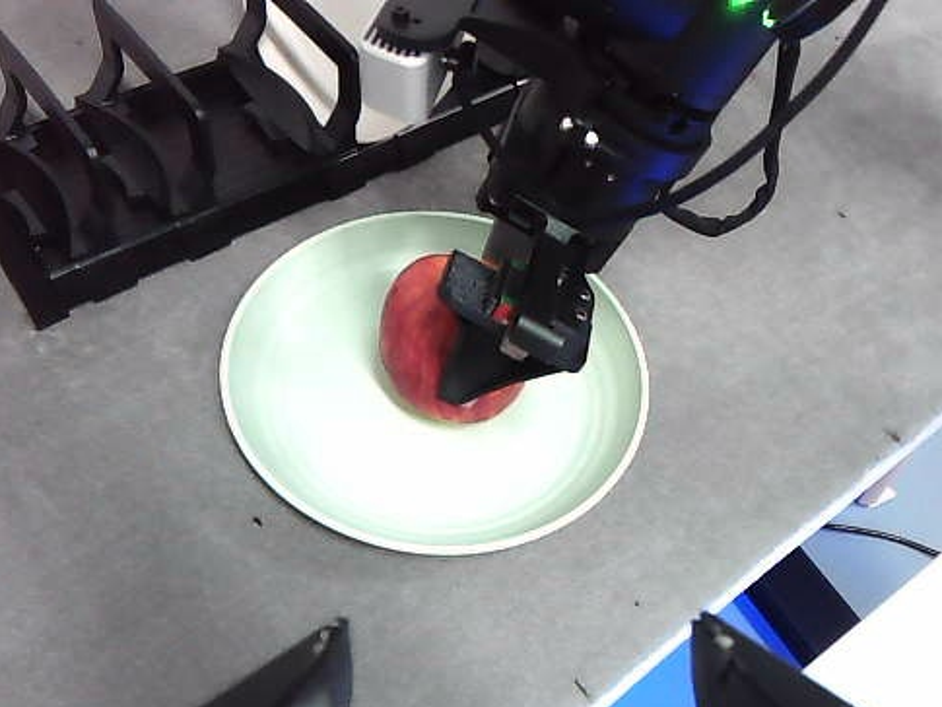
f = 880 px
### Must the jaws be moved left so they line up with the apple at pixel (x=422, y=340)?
Yes.

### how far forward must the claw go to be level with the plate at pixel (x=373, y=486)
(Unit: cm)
Looks like 25.7 centimetres.

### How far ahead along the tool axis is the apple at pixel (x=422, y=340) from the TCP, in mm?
Roughly 256 millimetres ahead of the tips.

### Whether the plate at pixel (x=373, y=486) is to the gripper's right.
No.

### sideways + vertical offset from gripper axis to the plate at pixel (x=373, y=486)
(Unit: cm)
Move 6.8 centimetres to the left and 7.6 centimetres down.

